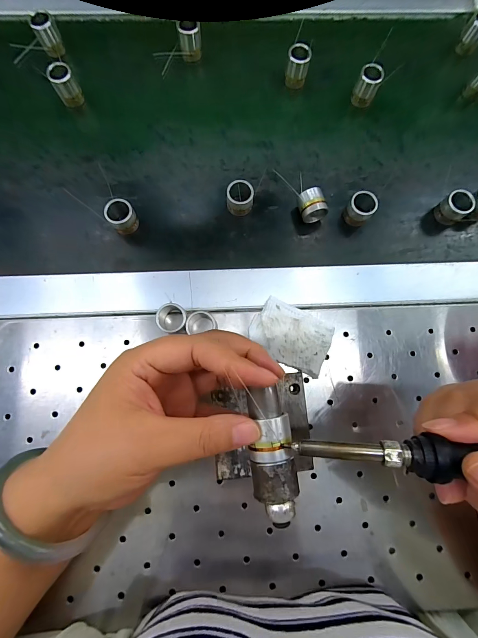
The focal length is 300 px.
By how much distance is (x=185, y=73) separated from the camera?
13.28 inches

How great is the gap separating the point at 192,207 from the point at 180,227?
2.5 cm

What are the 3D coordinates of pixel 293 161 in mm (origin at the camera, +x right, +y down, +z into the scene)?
(57, -165, 313)

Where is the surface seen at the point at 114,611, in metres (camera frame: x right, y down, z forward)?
(-0.101, 0.238, 0.244)

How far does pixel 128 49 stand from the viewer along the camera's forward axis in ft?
1.096

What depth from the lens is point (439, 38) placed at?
13.75 inches

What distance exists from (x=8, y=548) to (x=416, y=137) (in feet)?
1.576

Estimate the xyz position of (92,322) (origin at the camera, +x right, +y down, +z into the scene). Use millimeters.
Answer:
(-134, 3, 275)

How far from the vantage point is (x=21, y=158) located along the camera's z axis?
31.5 cm

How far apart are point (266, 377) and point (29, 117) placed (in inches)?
15.12

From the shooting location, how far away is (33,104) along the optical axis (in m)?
0.325

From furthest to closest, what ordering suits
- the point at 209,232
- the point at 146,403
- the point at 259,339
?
the point at 209,232, the point at 259,339, the point at 146,403

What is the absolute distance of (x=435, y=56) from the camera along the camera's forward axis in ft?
1.149

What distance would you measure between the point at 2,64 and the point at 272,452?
474 millimetres

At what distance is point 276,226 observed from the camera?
0.975 feet

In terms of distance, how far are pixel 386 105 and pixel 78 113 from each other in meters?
0.338

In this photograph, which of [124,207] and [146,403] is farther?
[124,207]

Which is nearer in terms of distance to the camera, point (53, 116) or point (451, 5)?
point (53, 116)

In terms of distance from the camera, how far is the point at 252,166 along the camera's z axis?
31.0cm

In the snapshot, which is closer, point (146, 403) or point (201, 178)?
point (146, 403)

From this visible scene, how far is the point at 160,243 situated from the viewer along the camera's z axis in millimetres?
296

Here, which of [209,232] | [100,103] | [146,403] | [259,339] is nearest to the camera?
[146,403]

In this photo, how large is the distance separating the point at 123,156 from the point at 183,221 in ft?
0.318
